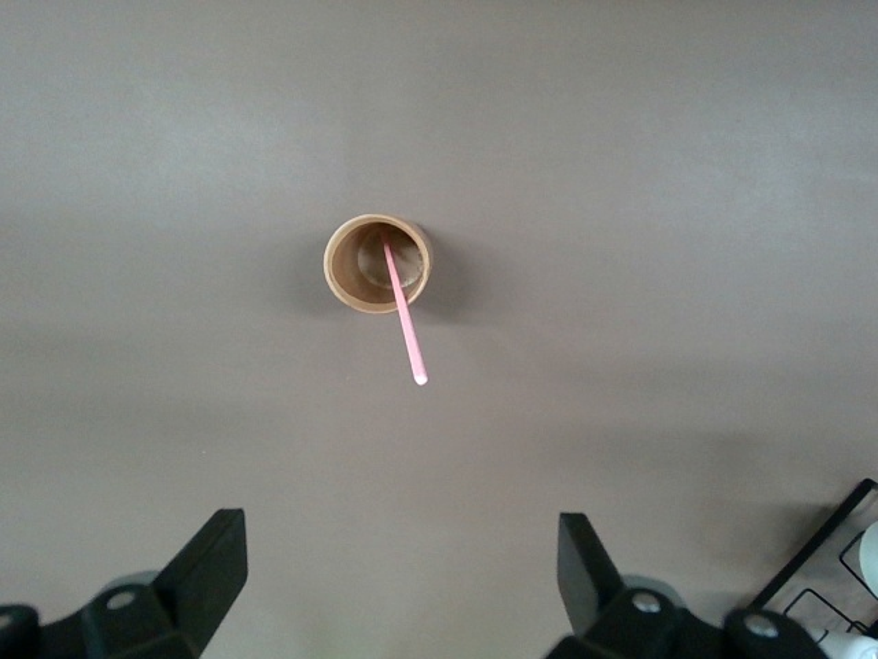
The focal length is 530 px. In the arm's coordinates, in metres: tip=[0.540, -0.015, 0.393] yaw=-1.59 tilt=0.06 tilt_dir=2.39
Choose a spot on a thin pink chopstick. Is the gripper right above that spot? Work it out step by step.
Thin pink chopstick: at (419, 371)
Spot straight below the gripper: (442, 329)
Offset right in the picture ~ -0.010 m
Offset up in the picture ~ 0.004 m
Picture right, in the arm's axes = (cos(yaw), sin(yaw)) = (cos(-1.59), sin(-1.59)) = (-0.019, -1.000)
Picture up, in the arm's axes = (-sin(yaw), cos(yaw)) = (1.000, -0.019)
Move = offset right * picture right + offset up * picture up = -0.010 * (-0.019, -1.000) + 0.004 * (1.000, -0.019) = (0.004, 0.010) m
Goal = tip + move = (0.540, -0.015) + (0.004, 0.010) = (0.544, -0.005) m
Length of the move = sqrt(0.004**2 + 0.010**2) = 0.011 m
Lined up (within 0.02 m)? 0.011 < 0.02, so yes
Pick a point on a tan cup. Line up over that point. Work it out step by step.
Tan cup: at (354, 264)
Spot straight below the gripper: (442, 329)
Offset right in the picture ~ -0.082 m
Offset up in the picture ~ 0.069 m
Picture right, in the arm's axes = (cos(yaw), sin(yaw)) = (cos(-1.59), sin(-1.59)) = (-0.019, -1.000)
Picture up, in the arm's axes = (-sin(yaw), cos(yaw)) = (1.000, -0.019)
Move = offset right * picture right + offset up * picture up = -0.082 * (-0.019, -1.000) + 0.069 * (1.000, -0.019) = (0.071, 0.081) m
Goal = tip + move = (0.540, -0.015) + (0.071, 0.081) = (0.611, 0.066) m
Length of the move = sqrt(0.071**2 + 0.081**2) = 0.108 m
Lined up before the move (within 0.02 m)? 0.108 >= 0.02, so no
